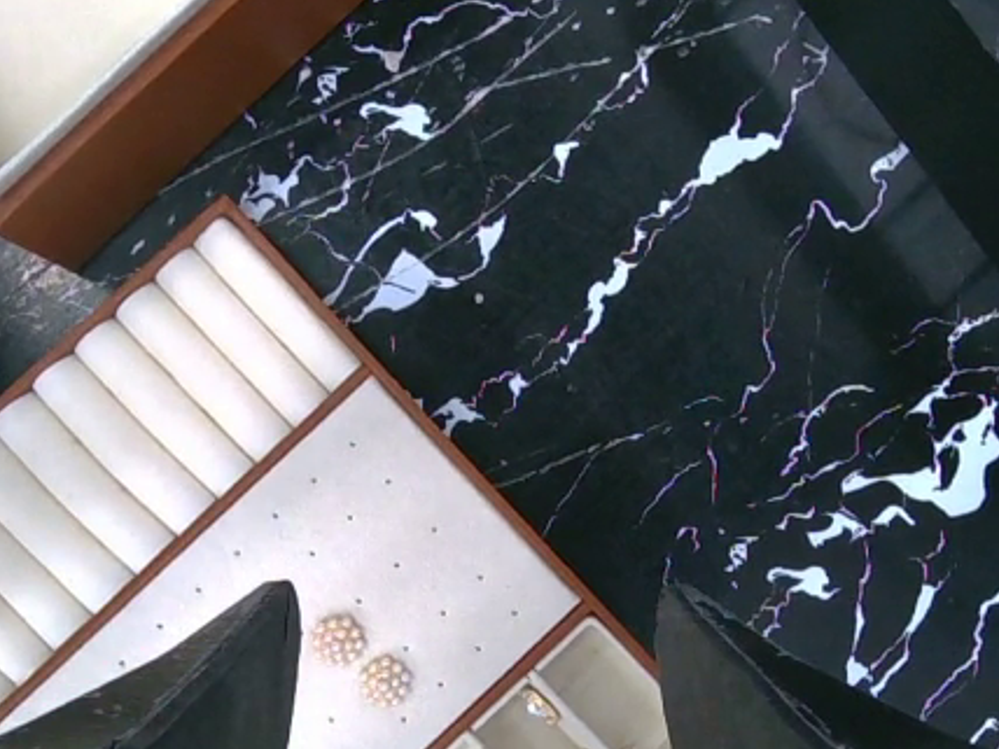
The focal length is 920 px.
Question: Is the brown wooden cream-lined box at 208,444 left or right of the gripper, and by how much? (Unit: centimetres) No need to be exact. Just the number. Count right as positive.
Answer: -7

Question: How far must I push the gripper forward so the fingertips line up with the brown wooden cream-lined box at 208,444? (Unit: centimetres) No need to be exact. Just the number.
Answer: 9

